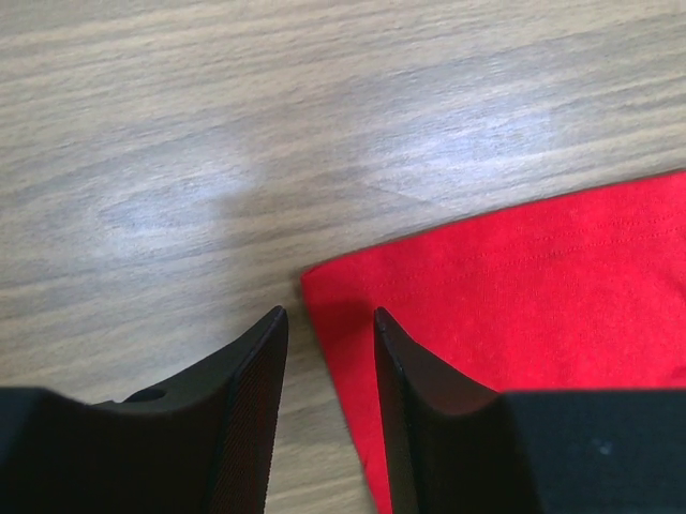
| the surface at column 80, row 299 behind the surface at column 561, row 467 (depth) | 11.3 cm |
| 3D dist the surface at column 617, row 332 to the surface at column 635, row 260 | 3.0 cm |
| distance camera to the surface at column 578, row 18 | 14.5 cm |
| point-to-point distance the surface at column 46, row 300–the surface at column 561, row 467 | 16.2 cm |
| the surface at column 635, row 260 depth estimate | 16.7 cm |
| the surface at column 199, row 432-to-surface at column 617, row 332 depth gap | 11.0 cm |
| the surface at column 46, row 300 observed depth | 14.1 cm |
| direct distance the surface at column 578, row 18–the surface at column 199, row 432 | 17.3 cm |
